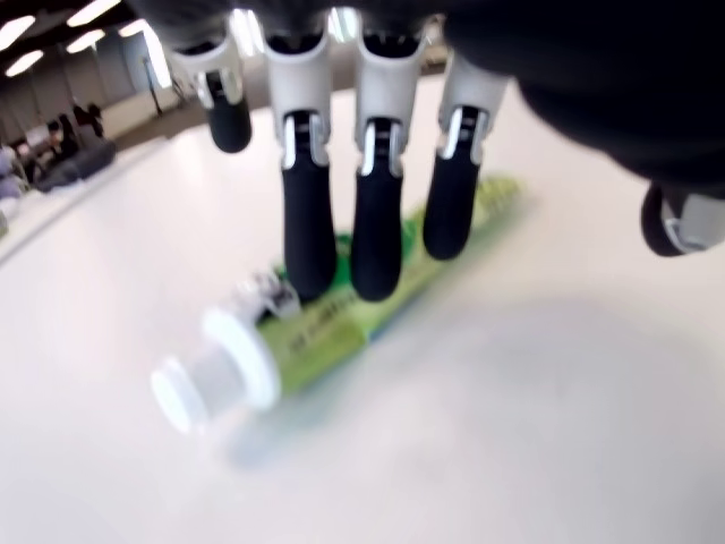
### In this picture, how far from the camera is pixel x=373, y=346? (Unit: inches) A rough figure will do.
Somewhere near 6 inches.

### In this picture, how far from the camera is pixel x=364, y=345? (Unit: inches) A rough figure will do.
Somewhere near 6 inches.

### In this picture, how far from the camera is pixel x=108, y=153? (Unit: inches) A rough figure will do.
Somewhere near 23 inches.

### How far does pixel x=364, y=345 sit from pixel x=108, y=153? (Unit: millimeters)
I get 599 millimeters.

